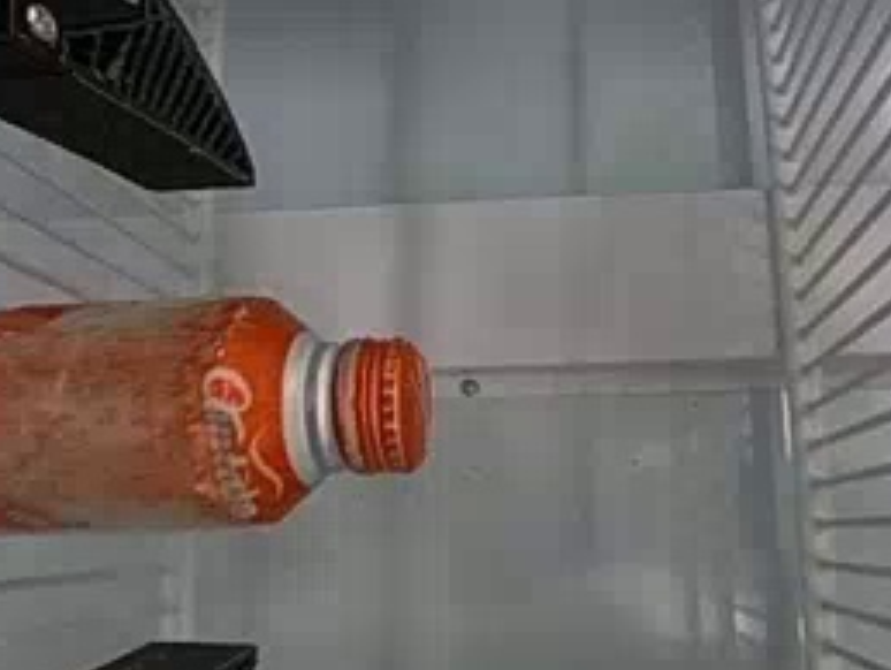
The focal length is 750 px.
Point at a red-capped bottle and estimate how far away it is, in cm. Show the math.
Position in the image: (139, 416)
Edge pixels: (165, 301), (173, 526)
Size in pixels = √((173 − 165)² + (526 − 301)²) = 225 px
Real size ≈ 5.9 cm
Distance = focal length × real size / size in pixels = 750 × 5.9 / 225 = 19.7 cm
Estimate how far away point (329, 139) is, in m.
0.395
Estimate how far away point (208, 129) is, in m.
0.158
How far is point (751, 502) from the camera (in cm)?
34.6
